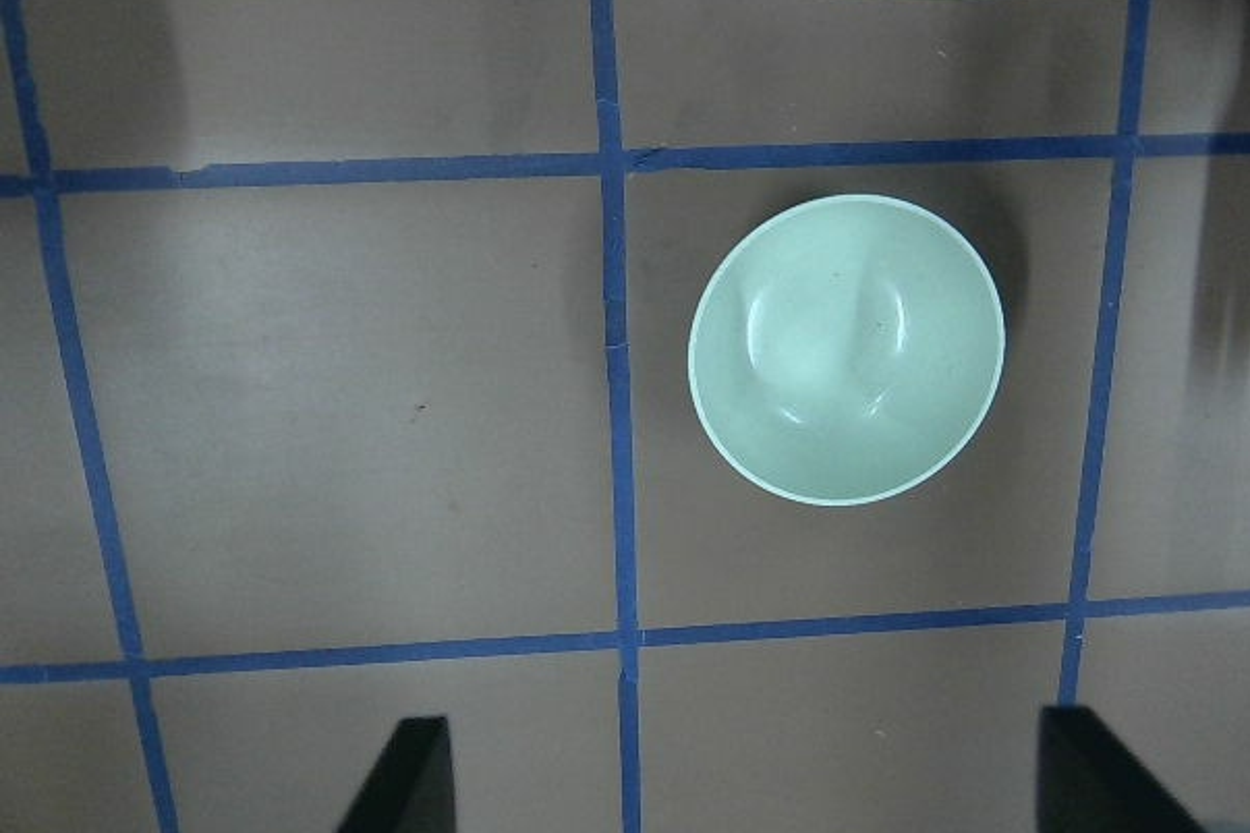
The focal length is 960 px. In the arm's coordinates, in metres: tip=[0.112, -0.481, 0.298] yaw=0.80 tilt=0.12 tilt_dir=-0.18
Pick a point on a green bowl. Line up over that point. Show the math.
Green bowl: pixel (844, 355)
Where the gripper would land: (648, 371)
Error right in the image ≈ 0.093 m
Error up in the image ≈ 0.005 m
Image right, in the arm's axes = (cos(yaw), sin(yaw)) = (cos(0.80), sin(0.80)) = (0.697, 0.717)
Image up, in the arm's axes = (-sin(yaw), cos(yaw)) = (-0.717, 0.697)
Move = error right × image right + error up × image up = 0.093 × (0.697, 0.717) + 0.005 × (-0.717, 0.697) = (0.061, 0.070) m
Target = tip + move = (0.112, -0.481) + (0.061, 0.070) = (0.173, -0.411) m
Length of the move = √(0.061² + 0.070²) = 0.093 m
Already lined up (within 0.02 m)? 0.093 ≥ 0.02, so no
